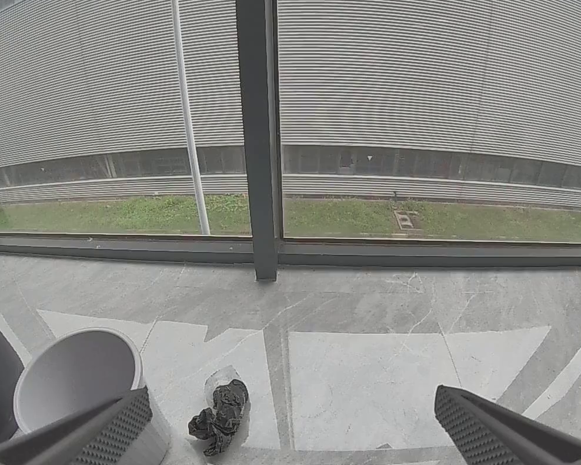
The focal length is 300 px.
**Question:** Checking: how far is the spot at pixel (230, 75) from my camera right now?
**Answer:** approximately 77.4 cm

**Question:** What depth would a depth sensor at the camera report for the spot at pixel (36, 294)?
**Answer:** approximately 86.6 cm

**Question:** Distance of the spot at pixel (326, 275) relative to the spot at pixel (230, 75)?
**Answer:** approximately 65.9 cm

